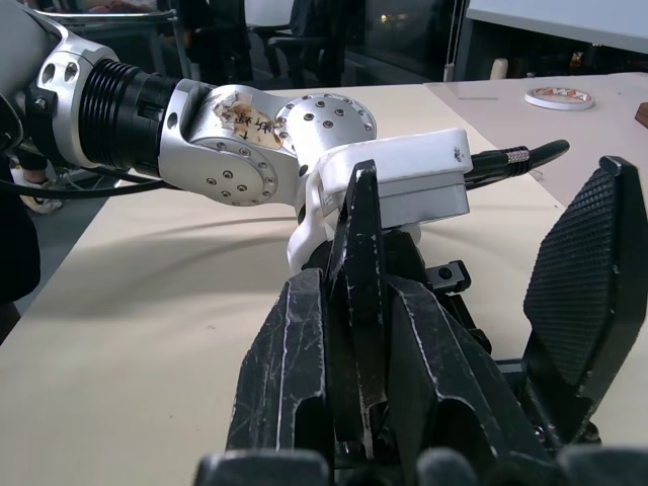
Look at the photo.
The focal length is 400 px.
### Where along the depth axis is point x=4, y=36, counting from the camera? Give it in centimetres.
19 centimeters

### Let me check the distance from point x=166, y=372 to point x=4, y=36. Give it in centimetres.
18 centimeters

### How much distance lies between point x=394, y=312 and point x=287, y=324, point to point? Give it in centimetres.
2 centimeters

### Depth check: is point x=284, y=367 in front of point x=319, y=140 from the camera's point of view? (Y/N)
Y

